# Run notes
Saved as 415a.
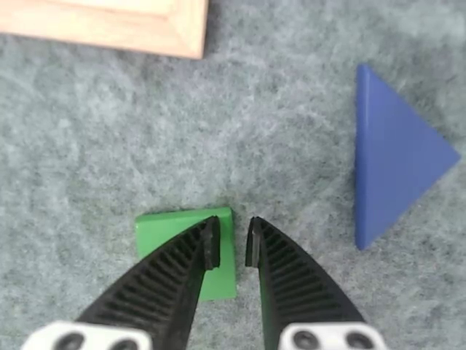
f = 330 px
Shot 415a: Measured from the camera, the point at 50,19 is 10 cm away.
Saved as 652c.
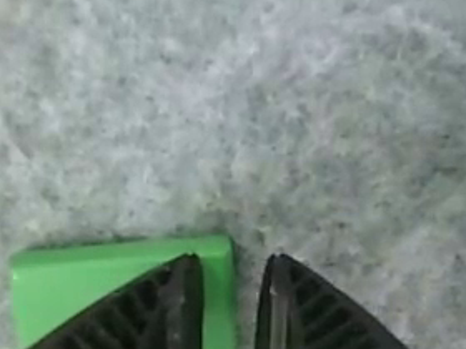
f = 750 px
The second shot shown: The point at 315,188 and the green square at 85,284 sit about 4 cm from each other.
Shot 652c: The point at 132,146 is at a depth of 12 cm.
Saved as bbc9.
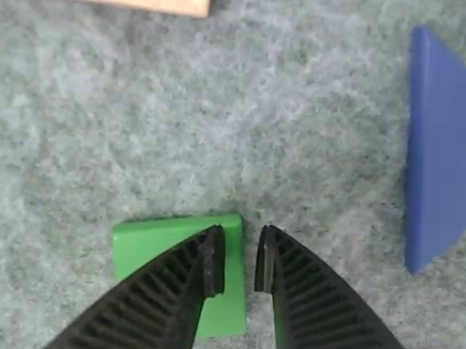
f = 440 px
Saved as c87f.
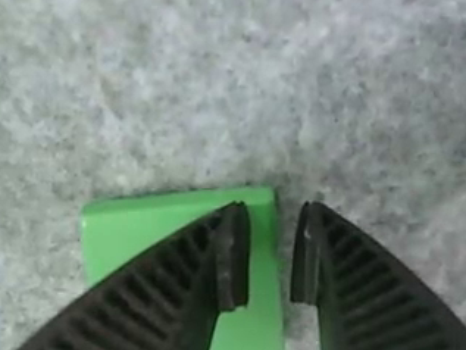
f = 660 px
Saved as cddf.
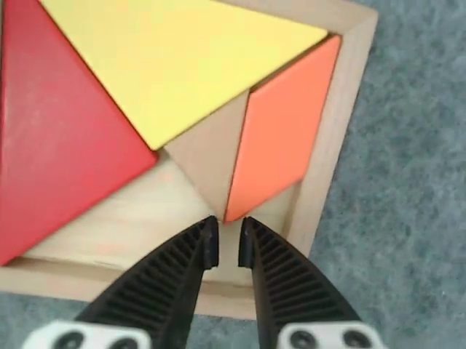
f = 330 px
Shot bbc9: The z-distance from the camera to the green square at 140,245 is 12 cm.
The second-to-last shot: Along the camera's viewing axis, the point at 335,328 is 9 cm out.
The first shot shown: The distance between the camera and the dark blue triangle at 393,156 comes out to 11 cm.
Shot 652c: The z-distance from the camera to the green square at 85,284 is 12 cm.
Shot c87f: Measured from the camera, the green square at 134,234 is 12 cm away.
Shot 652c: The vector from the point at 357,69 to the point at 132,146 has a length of 4 cm.
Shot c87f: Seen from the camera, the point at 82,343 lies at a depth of 9 cm.
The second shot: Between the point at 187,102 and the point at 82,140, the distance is 2 cm.
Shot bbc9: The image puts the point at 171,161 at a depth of 12 cm.
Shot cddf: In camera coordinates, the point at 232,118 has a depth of 11 cm.
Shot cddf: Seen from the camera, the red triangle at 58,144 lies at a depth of 11 cm.
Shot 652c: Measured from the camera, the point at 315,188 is 13 cm away.
